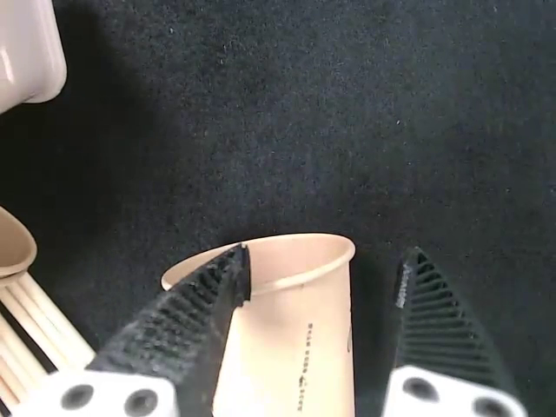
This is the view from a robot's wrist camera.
- point (x=530, y=132) range from camera: 7.8 in
- real distance point (x=75, y=142) to point (x=95, y=118): 0.6 in
- lens-to-point (x=406, y=201) distance: 7.7 in
- distance point (x=380, y=234) to point (x=446, y=221): 1.3 in
- farther-by point (x=95, y=118) vs point (x=121, y=355): 4.3 in
- range to point (x=380, y=234): 7.7 in
